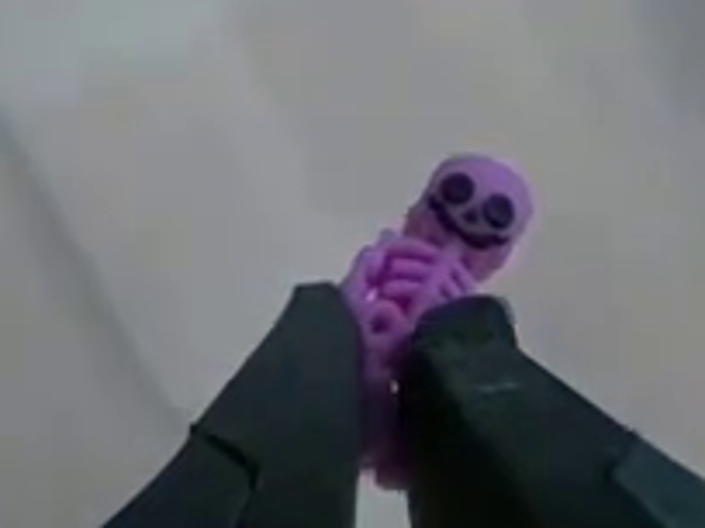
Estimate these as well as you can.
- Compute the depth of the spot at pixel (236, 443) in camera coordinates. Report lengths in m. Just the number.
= 0.074
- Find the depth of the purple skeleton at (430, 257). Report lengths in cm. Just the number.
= 11.7
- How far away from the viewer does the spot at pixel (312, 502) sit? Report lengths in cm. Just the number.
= 6.8
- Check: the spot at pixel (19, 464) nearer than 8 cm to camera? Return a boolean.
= false
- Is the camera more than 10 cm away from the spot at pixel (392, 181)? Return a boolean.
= true
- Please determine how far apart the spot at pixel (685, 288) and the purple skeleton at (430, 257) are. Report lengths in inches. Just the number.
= 2.8
